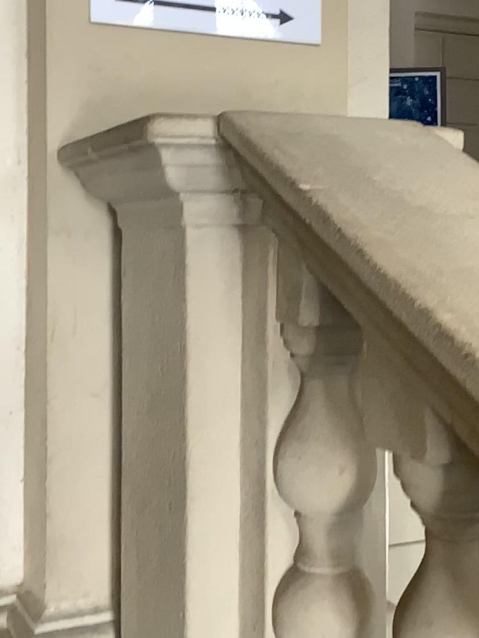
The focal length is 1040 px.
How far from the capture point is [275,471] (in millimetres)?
1294

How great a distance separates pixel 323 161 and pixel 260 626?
61cm

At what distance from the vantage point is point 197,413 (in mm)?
1405

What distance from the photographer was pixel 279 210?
42.9 inches

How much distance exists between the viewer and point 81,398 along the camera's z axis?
5.60 feet

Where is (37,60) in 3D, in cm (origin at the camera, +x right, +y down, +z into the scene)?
(-34, -44, 176)

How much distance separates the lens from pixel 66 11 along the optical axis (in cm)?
166

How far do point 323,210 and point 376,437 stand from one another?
25cm

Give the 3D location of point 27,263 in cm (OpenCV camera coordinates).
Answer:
(-36, -10, 180)

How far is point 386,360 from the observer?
103 centimetres

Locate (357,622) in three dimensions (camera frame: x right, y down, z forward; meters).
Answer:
(0.17, 0.43, 1.52)

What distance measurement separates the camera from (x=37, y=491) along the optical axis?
1.79 m

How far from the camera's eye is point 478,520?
3.28ft

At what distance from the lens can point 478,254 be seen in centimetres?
95
